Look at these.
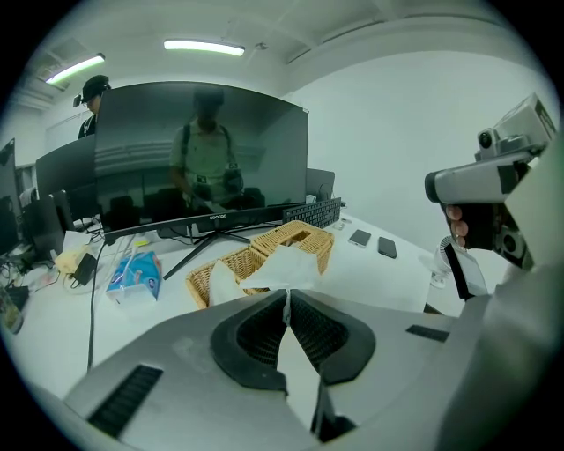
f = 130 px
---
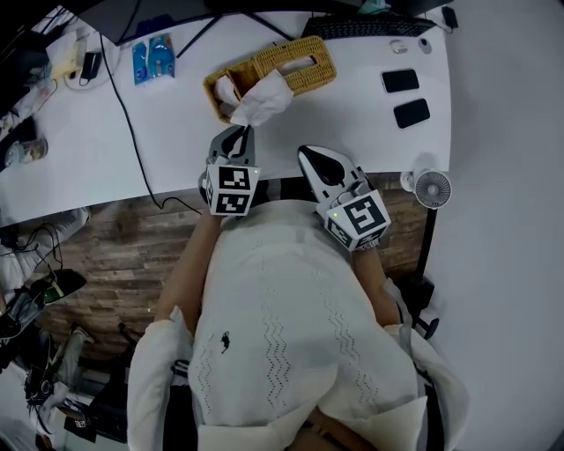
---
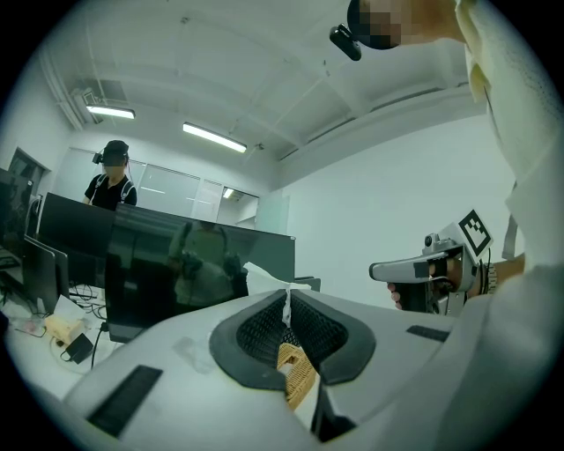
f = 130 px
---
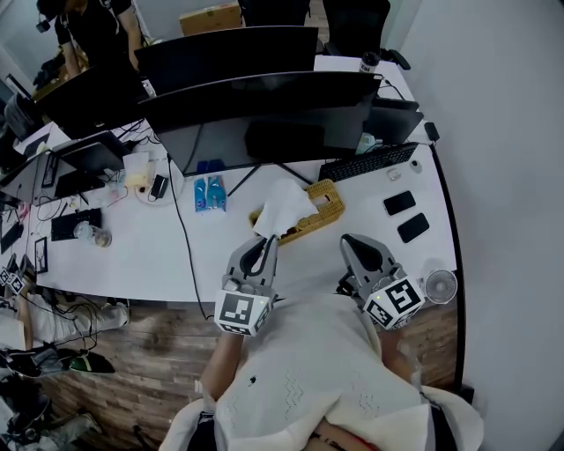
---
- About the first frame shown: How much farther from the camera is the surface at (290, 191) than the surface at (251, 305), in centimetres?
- Roughly 36.1cm
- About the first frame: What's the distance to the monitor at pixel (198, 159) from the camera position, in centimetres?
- Roughly 26.4cm
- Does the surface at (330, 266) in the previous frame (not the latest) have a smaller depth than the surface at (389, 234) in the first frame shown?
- Nope
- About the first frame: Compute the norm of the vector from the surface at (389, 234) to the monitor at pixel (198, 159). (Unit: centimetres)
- Roughly 86.3cm
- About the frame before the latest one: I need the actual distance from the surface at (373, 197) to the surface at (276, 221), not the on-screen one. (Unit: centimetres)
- Roughly 173.7cm
